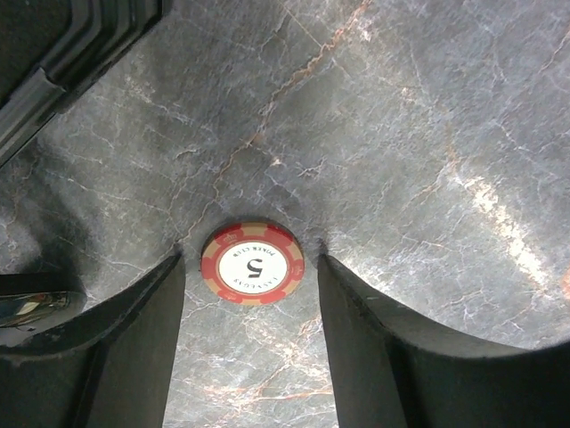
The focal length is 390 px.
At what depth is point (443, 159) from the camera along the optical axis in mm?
131

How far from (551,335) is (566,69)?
0.416ft

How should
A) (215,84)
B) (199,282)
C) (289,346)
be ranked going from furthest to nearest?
(289,346), (199,282), (215,84)

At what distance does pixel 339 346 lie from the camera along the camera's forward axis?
0.358 feet

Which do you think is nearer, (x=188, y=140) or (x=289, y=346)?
(x=188, y=140)

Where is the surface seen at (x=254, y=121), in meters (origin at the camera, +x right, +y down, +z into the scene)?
(-0.010, -0.028, 0.119)

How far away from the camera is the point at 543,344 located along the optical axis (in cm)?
19.0

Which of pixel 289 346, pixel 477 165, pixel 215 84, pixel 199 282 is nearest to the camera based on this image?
pixel 215 84

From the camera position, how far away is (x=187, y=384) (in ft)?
0.63

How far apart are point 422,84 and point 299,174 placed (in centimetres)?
4.6

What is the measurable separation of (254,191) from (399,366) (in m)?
0.08

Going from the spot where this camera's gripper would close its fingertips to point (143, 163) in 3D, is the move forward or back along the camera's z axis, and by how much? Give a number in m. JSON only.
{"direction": "back", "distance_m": 0.025}

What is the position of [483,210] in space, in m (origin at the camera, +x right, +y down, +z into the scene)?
(0.071, -0.001, 0.144)

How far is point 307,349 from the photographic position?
0.598ft

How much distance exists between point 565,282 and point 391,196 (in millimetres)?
91

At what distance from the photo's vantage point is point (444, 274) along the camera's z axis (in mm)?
160

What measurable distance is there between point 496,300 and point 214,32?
15.5 cm

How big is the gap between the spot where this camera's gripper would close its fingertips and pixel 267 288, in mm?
14

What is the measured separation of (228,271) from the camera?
0.15 meters

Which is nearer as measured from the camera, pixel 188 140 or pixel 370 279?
pixel 188 140

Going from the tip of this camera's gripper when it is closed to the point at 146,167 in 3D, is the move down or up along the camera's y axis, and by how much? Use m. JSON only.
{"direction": "up", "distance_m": 0.035}

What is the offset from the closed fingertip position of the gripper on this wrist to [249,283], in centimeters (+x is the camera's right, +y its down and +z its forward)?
(-0.1, 0.9, 0.4)

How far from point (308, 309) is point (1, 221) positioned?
0.12 m

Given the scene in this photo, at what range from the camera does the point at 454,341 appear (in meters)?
0.07

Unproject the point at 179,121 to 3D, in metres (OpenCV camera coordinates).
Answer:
(-0.033, -0.028, 0.117)

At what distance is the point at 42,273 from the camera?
4.77 inches

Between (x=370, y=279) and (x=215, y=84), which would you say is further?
(x=370, y=279)
